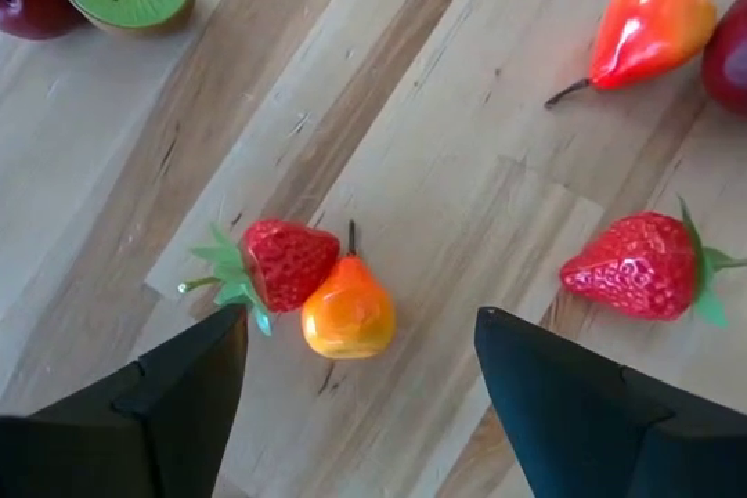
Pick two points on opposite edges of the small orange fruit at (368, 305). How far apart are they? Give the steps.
Actual size ≈ 2.5 cm
Edge pixels: (325, 281), (395, 320)
Size in the image = √((395 − 325)² + (320 − 281)²) = 80 px
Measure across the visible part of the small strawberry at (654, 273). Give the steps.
Actual size ≈ 3.4 cm
Edge pixels: (633, 316), (688, 210)
Size in the image = √((688 − 633)² + (316 − 210)²) = 119 px
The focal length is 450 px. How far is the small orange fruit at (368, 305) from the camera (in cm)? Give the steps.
Distance = focal length × actual size ÷ size in the image = 450 × 2.5 ÷ 80 = 14.1 cm
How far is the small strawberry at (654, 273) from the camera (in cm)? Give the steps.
Distance = focal length × actual size ÷ size in the image = 450 × 3.4 ÷ 119 = 12.9 cm
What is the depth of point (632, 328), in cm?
14.8
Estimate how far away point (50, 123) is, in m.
0.20
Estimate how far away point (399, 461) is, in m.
0.15
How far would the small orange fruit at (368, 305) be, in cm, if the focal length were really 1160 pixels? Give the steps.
Distance = focal length × actual size ÷ size in the image = 1160 × 2.5 ÷ 80 = 36.2 cm
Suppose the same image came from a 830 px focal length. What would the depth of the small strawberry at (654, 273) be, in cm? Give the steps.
Distance = focal length × actual size ÷ size in the image = 830 × 3.4 ÷ 119 = 23.7 cm
